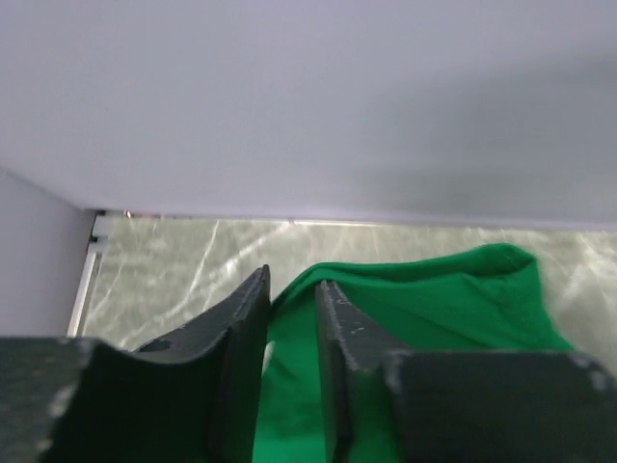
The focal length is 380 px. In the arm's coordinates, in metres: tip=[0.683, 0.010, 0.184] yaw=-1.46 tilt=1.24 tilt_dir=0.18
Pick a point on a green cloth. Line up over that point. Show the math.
Green cloth: at (474, 299)
Going straight down, the gripper lands at: (341, 326)
Offset right in the picture ≈ 0.099 m
Offset up in the picture ≈ 0.016 m
Picture right, in the arm's axes = (cos(yaw), sin(yaw)) = (cos(-1.46), sin(-1.46)) = (0.111, -0.994)
Picture up, in the arm's axes = (-sin(yaw), cos(yaw)) = (0.994, 0.111)
Move = offset right * picture right + offset up * picture up = 0.099 * (0.111, -0.994) + 0.016 * (0.994, 0.111) = (0.027, -0.097) m
New position = tip + move = (0.683, 0.010) + (0.027, -0.097) = (0.710, -0.087) m
Distance to move = sqrt(0.027^2 + (-0.097)^2) = 0.101 m
Lined up already (within 0.02 m)? 0.101 >= 0.02, so no
